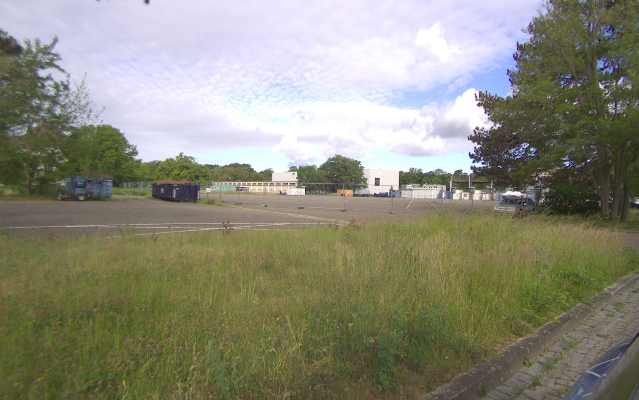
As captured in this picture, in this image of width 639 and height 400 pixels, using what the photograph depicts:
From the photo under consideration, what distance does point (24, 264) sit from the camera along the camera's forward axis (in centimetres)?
453

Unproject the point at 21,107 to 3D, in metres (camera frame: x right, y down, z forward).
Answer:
(-20.80, -6.20, 24.09)

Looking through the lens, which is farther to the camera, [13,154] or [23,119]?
[13,154]

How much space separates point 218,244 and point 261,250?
1028mm

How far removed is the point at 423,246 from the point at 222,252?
327 cm

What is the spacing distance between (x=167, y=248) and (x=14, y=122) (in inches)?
934

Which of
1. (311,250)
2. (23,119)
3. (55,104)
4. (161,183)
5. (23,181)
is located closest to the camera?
(311,250)

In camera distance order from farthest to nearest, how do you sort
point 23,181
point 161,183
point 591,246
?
1. point 161,183
2. point 23,181
3. point 591,246

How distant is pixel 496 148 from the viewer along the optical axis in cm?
2840

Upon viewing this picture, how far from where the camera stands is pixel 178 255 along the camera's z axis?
18.2 feet

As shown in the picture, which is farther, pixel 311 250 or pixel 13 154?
pixel 13 154

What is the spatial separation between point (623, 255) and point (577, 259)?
2408 millimetres

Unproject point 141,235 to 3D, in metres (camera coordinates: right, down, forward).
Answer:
(-3.86, 0.73, 7.51)

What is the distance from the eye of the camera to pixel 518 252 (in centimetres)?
587

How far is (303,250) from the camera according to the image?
6390mm

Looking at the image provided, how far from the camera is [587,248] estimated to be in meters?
7.12

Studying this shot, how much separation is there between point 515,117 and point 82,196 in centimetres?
3278

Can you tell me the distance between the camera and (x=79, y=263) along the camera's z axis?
187 inches

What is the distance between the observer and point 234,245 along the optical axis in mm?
6401

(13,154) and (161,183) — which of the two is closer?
(13,154)

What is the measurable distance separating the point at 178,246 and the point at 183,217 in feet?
28.3

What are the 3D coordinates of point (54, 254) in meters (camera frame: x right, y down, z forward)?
(-3.92, 0.77, 5.12)

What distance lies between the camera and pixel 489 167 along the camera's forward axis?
28452 millimetres
